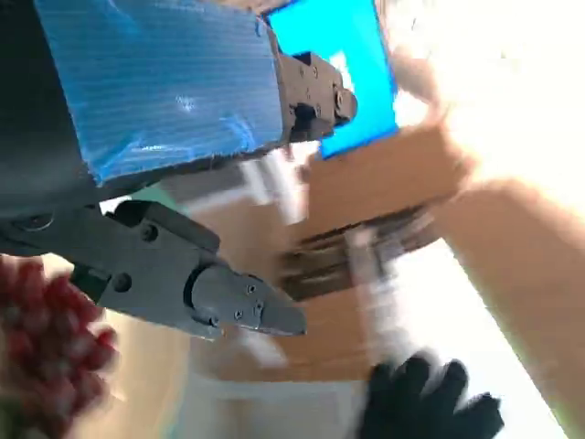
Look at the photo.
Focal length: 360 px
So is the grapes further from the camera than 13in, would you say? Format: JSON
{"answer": false}
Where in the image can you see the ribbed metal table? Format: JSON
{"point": null}
